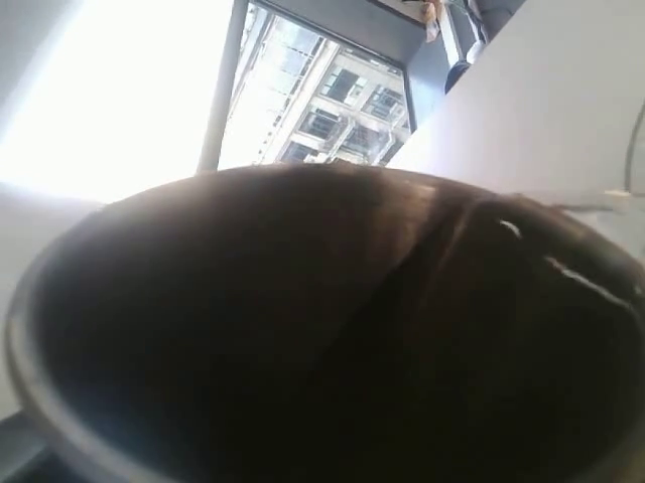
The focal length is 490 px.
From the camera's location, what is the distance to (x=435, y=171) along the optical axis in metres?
0.509

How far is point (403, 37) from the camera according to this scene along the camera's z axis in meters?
2.115

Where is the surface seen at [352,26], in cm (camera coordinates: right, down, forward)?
(13.0, -80.9, 209.1)

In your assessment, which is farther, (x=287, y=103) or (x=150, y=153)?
(x=287, y=103)

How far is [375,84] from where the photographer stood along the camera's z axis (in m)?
2.419

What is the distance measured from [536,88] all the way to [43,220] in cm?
49.1

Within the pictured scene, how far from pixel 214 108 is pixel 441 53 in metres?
0.991

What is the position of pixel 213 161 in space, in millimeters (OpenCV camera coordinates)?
(-271, -145, 1247)

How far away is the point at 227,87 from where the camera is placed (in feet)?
4.766

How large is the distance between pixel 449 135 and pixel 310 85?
6.741ft

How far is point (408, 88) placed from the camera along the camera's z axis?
6.966ft

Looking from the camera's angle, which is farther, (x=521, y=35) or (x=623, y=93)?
(x=521, y=35)

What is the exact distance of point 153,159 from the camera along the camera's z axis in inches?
47.76

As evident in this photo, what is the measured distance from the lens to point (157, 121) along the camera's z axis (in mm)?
1299

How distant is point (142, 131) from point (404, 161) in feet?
2.880

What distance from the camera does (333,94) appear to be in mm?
2486

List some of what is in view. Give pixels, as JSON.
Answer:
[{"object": "steel tumbler", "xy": [303, 333]}]

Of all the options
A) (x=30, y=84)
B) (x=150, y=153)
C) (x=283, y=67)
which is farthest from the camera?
(x=283, y=67)
